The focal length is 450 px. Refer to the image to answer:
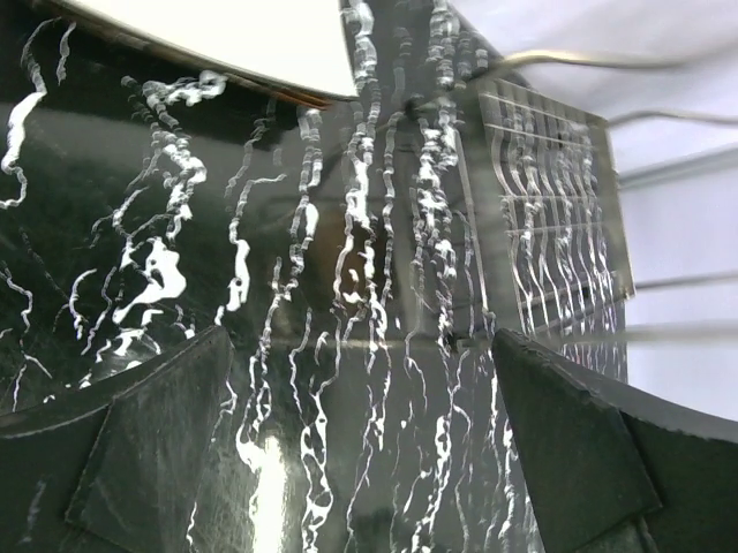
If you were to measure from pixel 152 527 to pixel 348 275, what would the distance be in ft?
1.025

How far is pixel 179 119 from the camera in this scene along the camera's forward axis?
1.013ft

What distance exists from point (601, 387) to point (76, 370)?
26.8 cm

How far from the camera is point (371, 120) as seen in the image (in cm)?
44.3

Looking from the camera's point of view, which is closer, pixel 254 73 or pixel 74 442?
pixel 74 442

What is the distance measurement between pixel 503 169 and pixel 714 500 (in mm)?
535

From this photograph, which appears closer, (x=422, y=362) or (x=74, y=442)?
(x=74, y=442)

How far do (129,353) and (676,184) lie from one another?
1.003m

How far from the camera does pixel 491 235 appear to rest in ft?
1.642

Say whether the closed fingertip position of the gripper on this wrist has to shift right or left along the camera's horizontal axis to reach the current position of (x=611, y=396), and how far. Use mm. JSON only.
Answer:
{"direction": "right", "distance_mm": 49}

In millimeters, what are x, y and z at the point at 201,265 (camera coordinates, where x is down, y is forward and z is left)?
(-10, 308, 116)

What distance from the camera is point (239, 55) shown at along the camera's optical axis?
28.0cm

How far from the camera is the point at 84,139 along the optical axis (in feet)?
0.877

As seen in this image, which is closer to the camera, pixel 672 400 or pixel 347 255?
pixel 347 255

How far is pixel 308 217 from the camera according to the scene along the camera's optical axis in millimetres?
376

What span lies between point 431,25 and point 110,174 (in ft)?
1.393

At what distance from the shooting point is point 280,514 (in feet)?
1.079

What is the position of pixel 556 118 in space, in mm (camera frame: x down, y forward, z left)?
(-227, 621, -258)

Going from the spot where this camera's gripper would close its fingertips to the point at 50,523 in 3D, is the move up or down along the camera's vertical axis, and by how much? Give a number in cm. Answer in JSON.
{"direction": "down", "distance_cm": 1.7}

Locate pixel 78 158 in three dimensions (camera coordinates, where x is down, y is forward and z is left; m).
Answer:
(-0.073, 0.264, 0.173)

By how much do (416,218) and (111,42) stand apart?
299mm

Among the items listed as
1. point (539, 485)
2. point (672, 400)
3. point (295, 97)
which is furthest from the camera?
point (672, 400)

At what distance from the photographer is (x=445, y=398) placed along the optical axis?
0.474 metres

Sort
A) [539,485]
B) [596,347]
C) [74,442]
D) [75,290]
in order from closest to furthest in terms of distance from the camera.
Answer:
[74,442]
[539,485]
[75,290]
[596,347]

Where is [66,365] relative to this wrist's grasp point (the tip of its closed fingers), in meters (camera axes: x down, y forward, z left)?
(0.028, 0.099, 0.168)

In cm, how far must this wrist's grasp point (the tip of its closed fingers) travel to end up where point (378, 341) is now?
27.0

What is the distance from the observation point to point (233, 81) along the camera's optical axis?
340 mm
